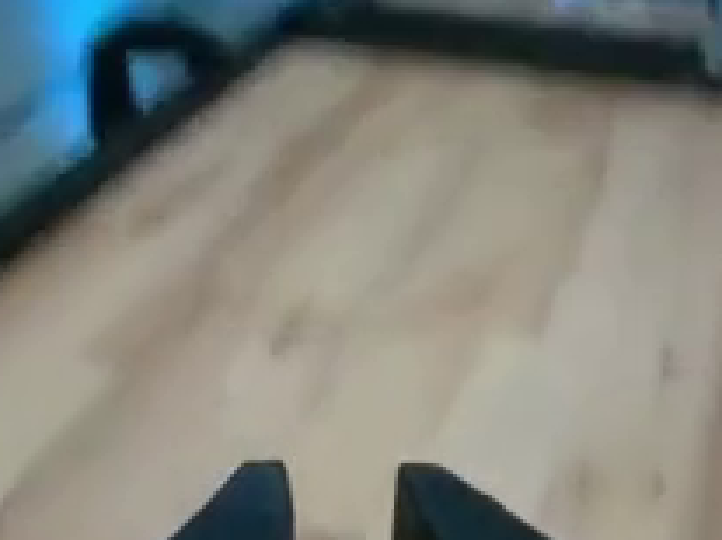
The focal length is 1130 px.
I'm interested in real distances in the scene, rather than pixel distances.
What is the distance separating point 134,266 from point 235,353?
0.090 meters

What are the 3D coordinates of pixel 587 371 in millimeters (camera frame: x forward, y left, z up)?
(472, -91, -42)

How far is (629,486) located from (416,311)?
13.4cm

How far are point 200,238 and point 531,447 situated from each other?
0.214 metres

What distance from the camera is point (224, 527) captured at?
0.290 ft

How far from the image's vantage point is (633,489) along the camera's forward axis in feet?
1.344

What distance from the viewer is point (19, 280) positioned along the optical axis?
52.2 centimetres

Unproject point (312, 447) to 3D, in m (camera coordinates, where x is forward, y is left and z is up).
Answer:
(0.421, 0.019, -0.067)

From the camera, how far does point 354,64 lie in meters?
0.783

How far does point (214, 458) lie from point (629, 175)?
12.59 inches

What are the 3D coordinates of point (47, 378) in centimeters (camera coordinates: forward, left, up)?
(45.5, 13.0, -4.5)

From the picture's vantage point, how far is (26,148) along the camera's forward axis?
8.822 ft

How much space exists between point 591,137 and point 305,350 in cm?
28.0

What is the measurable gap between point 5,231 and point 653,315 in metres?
0.303

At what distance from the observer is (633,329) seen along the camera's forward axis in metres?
0.503

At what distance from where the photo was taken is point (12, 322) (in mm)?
489

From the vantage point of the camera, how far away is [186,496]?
39.4 cm

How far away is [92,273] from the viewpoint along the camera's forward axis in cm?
52.8
